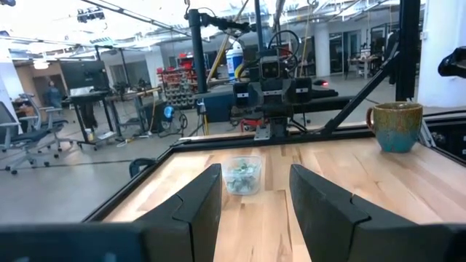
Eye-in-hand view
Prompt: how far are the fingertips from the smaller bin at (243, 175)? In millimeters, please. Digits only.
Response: 323

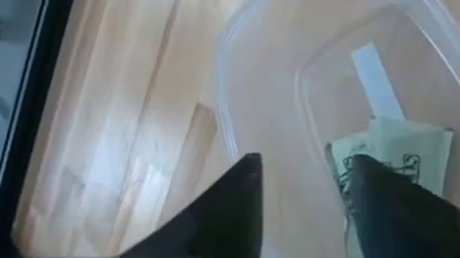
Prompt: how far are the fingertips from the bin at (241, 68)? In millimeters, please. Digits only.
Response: 133

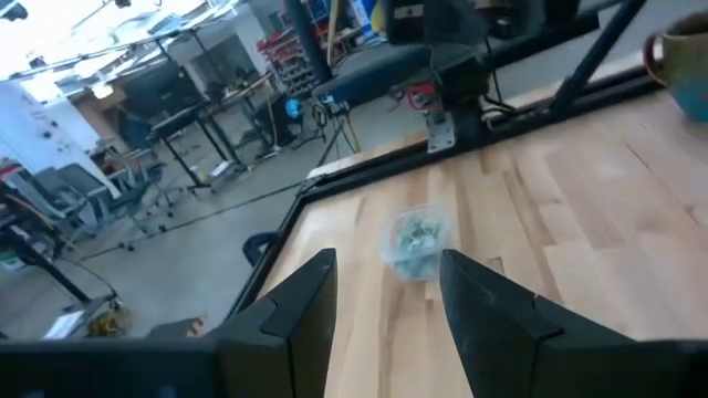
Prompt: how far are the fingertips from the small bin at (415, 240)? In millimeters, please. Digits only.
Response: 306

